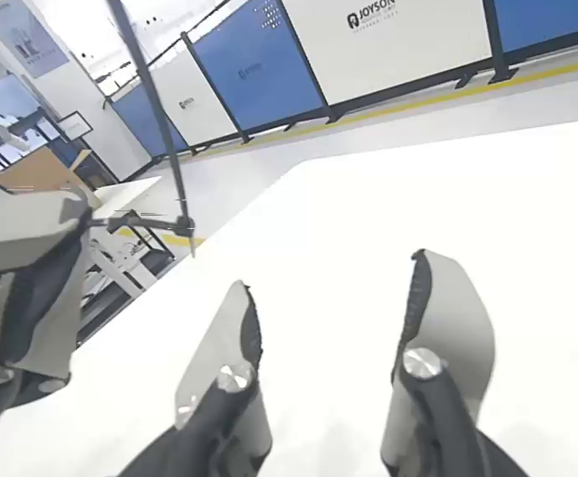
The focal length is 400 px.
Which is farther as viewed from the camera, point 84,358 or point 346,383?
point 84,358

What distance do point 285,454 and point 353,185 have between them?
36.0cm

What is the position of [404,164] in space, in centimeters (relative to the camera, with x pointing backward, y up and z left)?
(-48.3, 9.1, -15.3)

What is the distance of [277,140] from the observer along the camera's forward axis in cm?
348.4

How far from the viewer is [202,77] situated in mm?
3972

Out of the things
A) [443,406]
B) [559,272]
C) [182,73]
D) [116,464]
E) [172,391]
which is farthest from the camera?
[182,73]

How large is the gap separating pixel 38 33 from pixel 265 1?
312.7cm

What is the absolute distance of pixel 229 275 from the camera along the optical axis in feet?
1.555

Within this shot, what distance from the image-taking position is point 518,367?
192 mm

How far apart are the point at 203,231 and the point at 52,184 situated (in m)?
1.167

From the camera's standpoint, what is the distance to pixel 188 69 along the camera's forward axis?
13.184 ft

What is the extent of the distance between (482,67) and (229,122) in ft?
8.406

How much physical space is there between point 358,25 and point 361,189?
2575mm

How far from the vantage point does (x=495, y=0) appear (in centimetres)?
204.5

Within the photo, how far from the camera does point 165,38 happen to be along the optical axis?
16.735 ft

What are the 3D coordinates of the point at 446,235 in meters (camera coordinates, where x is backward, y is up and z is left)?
(-0.322, 0.001, -0.143)

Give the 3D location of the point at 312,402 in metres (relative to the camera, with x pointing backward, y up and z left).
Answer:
(-0.248, -0.115, -0.019)

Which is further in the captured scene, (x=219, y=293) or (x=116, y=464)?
(x=219, y=293)

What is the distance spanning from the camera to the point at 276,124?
3.781 meters

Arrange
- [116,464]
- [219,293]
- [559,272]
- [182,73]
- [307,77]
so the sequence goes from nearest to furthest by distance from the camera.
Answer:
[559,272] → [116,464] → [219,293] → [307,77] → [182,73]

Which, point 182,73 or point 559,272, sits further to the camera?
point 182,73

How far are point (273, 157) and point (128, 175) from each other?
2796mm

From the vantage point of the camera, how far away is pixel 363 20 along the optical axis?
2.622 metres
